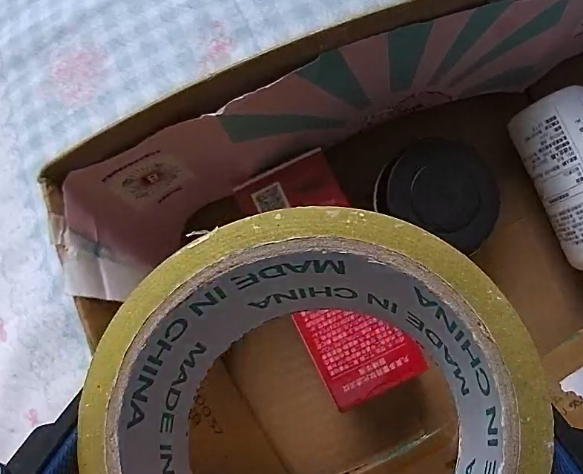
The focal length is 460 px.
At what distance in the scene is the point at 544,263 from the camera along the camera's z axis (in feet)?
0.69

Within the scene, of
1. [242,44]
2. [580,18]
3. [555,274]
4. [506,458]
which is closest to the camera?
[506,458]

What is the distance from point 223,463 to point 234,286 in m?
0.10

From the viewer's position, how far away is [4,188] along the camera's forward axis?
25.2 centimetres

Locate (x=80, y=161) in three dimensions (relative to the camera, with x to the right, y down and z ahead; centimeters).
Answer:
(-7.3, -2.6, 14.4)

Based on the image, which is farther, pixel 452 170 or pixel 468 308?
pixel 452 170

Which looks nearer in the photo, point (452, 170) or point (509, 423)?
point (509, 423)

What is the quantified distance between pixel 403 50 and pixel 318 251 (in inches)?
4.13

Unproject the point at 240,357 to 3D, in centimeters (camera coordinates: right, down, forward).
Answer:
(-2.5, 5.9, 21.8)

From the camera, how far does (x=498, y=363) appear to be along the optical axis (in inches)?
3.17

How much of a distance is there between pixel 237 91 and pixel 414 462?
16.7cm

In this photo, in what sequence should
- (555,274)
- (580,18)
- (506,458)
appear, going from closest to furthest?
(506,458), (580,18), (555,274)

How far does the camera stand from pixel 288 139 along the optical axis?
19.1 centimetres

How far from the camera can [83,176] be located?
0.490ft

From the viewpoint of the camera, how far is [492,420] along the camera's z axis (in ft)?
0.27

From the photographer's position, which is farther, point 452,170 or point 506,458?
point 452,170

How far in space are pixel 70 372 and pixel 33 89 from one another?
7.18 inches

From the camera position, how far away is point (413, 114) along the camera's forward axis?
223 mm

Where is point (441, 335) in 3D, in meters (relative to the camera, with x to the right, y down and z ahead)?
(0.033, 0.022, 0.095)

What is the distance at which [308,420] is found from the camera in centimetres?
21.4

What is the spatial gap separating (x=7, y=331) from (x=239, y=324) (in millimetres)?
214

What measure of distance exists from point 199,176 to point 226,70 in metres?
0.06

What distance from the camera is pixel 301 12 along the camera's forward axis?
0.794ft
